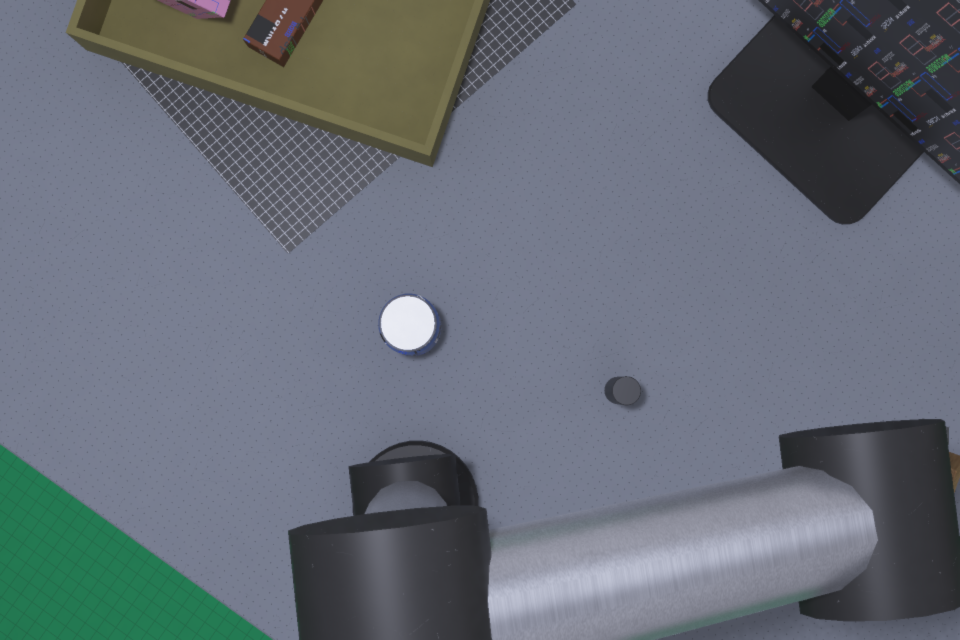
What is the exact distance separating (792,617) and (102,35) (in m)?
0.977

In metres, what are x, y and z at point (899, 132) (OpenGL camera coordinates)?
(0.454, 0.203, -1.470)

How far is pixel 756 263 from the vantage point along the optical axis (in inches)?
58.00

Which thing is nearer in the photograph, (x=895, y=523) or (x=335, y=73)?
(x=895, y=523)

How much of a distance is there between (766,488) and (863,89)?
26.73 inches

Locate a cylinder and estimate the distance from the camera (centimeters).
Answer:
(622,390), 137.9 centimeters

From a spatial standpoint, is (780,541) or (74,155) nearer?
(780,541)

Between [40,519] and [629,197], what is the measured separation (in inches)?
48.59

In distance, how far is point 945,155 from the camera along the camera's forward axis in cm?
131.8

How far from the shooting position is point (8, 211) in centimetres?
147.6

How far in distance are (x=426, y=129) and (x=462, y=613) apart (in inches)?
35.30

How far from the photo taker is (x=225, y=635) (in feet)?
7.229

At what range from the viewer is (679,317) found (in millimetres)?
1470

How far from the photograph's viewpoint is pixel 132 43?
1.482 m

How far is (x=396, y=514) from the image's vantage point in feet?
2.345

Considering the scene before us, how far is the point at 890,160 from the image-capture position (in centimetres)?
146.8

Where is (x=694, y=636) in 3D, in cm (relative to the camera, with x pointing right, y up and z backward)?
(23.0, -33.9, -145.4)
